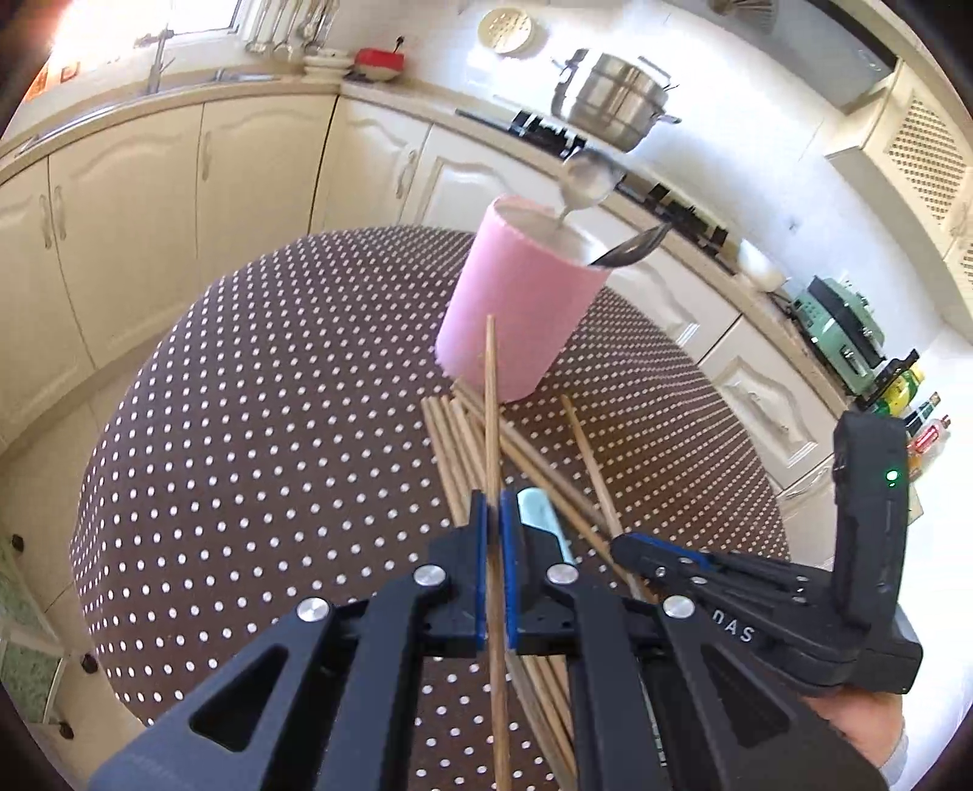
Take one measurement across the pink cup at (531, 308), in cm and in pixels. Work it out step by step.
Real size ≈ 7.4 cm
Edge pixels: (460, 273), (574, 329)
Size in pixels = √((574 - 460)² + (329 - 273)²) = 127 px
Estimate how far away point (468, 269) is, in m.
0.210
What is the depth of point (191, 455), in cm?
13.8
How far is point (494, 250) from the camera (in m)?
0.187
